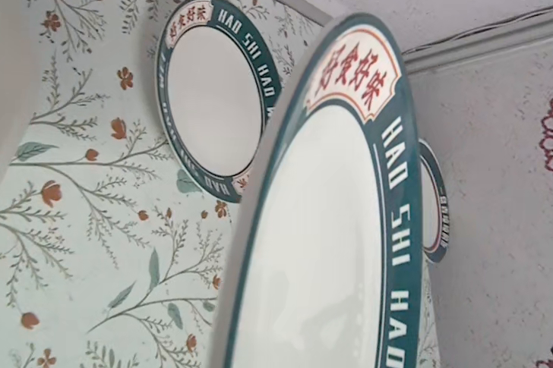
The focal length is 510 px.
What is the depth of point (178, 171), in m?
0.425
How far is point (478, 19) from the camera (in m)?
0.802
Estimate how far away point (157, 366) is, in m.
0.373
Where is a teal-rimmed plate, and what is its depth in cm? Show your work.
Location: (438, 190)
Edges: (433, 152), (437, 262)
Apparent span = sqrt((437 - 433)^2 + (262 - 152)^2) = 110 px
Actual span ≈ 16.9 cm
Depth = focal length * actual span / apparent span = 510 * 16.9 / 110 = 78.4 cm
